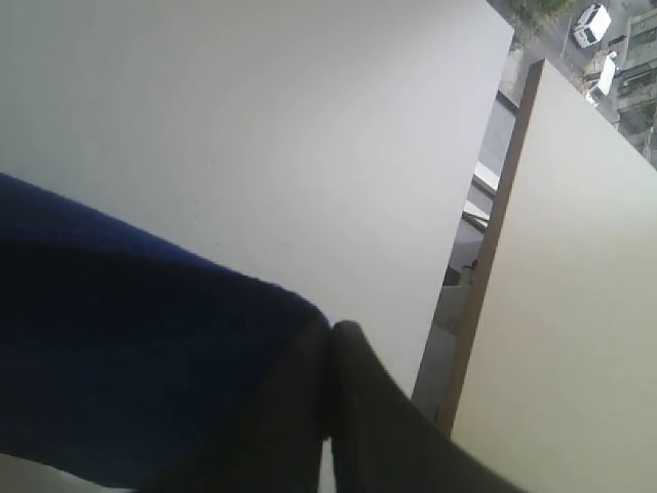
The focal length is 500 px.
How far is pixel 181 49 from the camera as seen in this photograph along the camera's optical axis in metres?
0.414

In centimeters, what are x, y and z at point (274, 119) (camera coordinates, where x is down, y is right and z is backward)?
(-9.4, -4.7, -45.0)

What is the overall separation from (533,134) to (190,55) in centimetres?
46.7

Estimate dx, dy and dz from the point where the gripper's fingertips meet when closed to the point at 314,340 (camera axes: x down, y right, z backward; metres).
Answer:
(-0.009, -0.002, 0.017)

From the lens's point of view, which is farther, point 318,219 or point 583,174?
point 583,174

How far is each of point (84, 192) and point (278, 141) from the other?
165mm

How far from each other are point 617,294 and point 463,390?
332 millimetres

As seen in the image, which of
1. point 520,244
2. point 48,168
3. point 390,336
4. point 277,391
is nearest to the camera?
point 277,391

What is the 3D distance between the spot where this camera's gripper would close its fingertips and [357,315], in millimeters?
351

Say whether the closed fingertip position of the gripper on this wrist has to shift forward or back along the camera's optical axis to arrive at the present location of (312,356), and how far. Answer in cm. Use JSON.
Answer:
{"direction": "back", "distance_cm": 2.4}

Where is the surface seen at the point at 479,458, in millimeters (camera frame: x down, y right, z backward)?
(248, 162, -543)

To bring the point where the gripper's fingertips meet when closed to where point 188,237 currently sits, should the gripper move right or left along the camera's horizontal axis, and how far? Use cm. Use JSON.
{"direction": "left", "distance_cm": 10.7}

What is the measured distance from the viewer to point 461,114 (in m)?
0.584

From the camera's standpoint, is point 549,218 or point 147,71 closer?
point 147,71

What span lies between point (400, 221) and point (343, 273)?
90mm

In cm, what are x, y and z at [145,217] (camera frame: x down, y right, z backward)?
(-0.6, -13.5, -37.8)

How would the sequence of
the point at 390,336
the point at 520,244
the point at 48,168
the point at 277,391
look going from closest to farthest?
the point at 277,391 < the point at 48,168 < the point at 390,336 < the point at 520,244

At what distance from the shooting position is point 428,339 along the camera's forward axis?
20.04 inches

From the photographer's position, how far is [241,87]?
0.438m

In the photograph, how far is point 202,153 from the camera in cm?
41.0

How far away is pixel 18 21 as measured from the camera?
354mm

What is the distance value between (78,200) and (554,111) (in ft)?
2.041

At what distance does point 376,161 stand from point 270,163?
0.118m

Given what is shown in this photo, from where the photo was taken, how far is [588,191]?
2.384 ft

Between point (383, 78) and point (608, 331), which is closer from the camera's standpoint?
point (383, 78)

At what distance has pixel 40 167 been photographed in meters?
0.347

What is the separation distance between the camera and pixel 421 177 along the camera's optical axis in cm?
53.5
